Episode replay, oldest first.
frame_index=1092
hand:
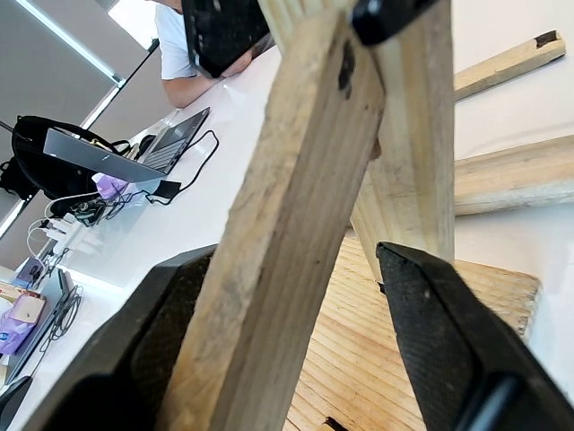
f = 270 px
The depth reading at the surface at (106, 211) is 0.952 m.
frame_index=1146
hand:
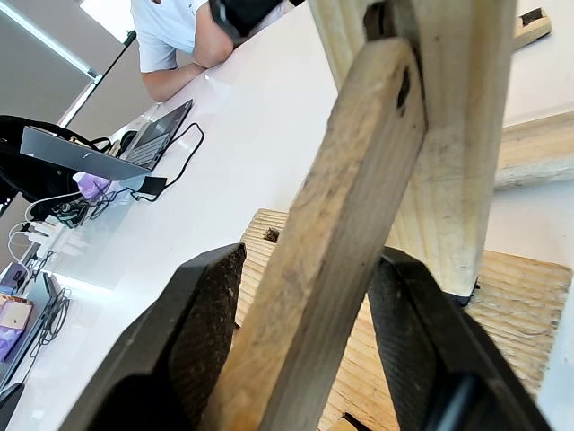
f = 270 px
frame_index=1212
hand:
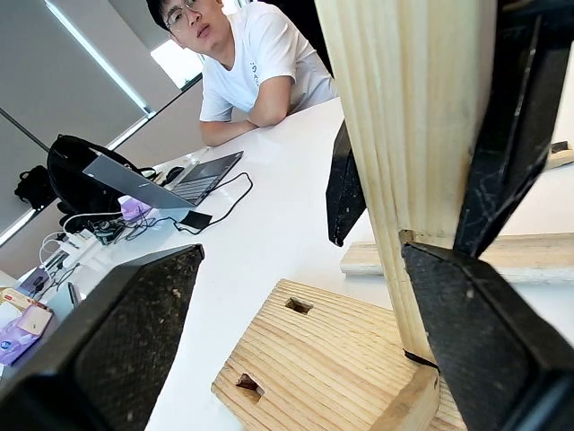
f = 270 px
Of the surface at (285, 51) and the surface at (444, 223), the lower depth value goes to the surface at (444, 223).
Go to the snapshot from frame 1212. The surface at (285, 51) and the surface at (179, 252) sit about 0.941 m from each other.
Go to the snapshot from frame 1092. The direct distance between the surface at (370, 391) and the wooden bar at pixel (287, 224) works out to 0.129 m.
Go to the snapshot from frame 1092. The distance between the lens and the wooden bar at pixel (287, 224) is 0.055 m.
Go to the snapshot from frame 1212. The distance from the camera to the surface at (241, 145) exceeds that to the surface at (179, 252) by 0.843 m.
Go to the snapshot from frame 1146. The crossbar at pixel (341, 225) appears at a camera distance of 0.055 m.
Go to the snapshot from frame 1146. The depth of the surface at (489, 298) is 0.127 m.
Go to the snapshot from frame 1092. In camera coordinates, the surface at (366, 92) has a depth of 0.065 m.
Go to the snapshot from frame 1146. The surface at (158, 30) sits 0.872 m from the camera.
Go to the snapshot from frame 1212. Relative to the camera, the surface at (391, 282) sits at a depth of 0.140 m.
